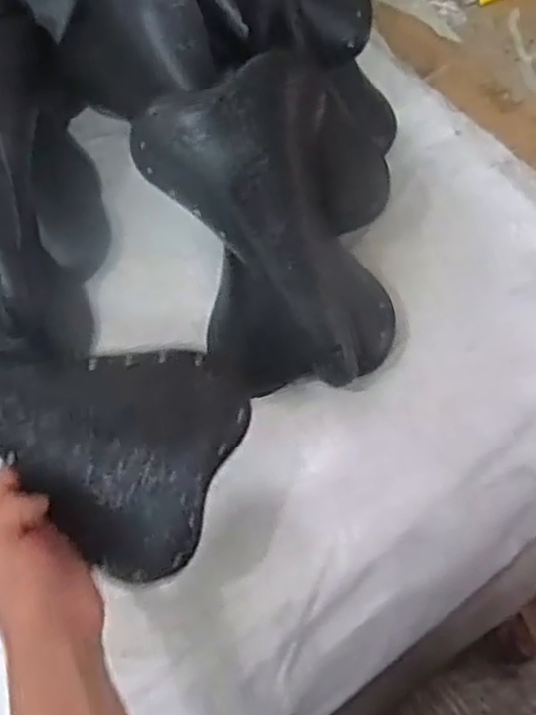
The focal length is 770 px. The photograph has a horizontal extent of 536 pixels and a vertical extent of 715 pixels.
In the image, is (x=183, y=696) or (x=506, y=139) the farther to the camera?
(x=506, y=139)

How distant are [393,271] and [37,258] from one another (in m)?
0.298

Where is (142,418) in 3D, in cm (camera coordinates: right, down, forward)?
(-8.3, 3.6, 53.1)

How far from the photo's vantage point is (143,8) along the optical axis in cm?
55.3

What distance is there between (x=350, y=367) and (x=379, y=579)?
0.157m

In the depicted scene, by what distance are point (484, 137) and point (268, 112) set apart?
0.803 ft

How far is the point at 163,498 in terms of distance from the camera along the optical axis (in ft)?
1.757

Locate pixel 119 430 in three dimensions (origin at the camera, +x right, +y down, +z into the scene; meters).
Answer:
(-0.096, 0.043, 0.524)

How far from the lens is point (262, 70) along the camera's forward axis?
0.544 meters

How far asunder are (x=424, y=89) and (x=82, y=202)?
1.118 feet

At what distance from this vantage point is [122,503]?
0.526m

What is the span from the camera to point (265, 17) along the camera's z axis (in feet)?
1.886

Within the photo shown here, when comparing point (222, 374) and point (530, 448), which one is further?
point (530, 448)

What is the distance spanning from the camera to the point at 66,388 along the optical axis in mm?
507

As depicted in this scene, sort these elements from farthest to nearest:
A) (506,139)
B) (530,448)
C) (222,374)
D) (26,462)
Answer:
(506,139) → (530,448) → (222,374) → (26,462)

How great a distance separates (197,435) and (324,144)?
0.248 m

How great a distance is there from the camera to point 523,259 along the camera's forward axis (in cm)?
65.8

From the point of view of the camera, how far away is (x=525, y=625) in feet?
3.995

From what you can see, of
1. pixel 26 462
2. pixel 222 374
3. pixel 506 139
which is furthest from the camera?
pixel 506 139

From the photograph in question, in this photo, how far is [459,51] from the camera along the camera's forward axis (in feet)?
2.365

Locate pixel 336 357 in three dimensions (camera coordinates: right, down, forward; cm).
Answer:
(5.4, -0.3, 60.4)

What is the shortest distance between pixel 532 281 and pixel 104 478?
1.253 feet
